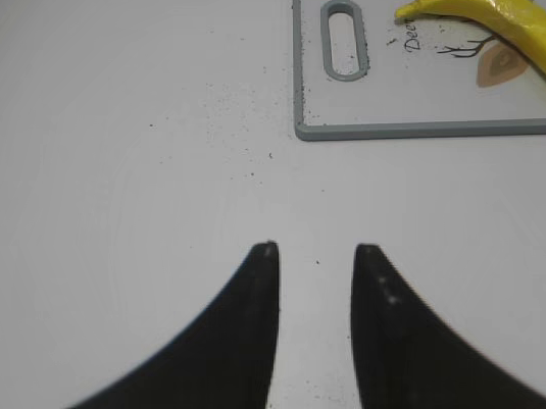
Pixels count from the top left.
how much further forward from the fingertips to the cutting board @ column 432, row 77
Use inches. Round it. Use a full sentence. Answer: In the gripper's forward direction, the gap from the tips to the cutting board @ column 432, row 77 measures 13 in.
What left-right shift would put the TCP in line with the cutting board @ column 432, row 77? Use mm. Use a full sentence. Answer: The side offset from the fingertips to the cutting board @ column 432, row 77 works out to 104 mm right.
